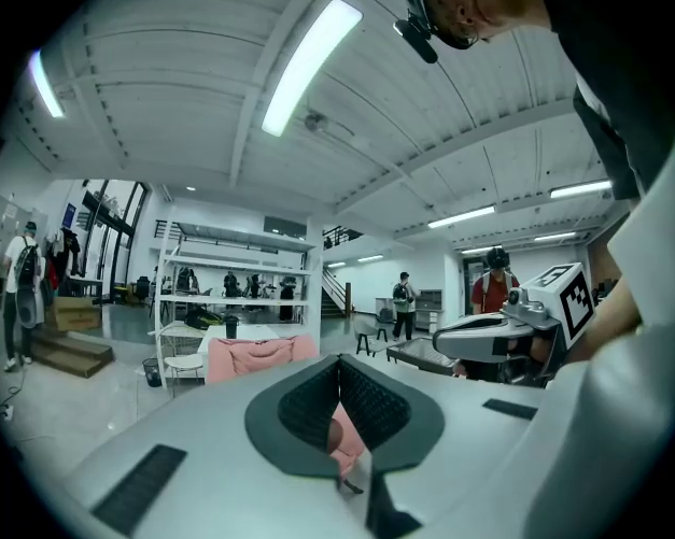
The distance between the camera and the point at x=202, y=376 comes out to 1.3 m.
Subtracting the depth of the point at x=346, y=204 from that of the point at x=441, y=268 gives 1.2 m.
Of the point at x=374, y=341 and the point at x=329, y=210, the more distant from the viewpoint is the point at x=329, y=210.
